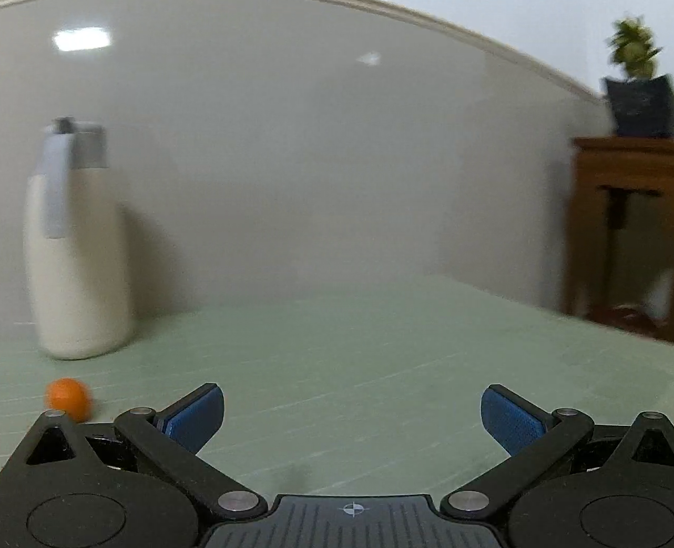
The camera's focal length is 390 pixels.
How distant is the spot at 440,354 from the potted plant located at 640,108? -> 82 cm
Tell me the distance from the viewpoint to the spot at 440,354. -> 39 cm
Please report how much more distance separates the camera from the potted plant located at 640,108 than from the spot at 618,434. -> 59 cm
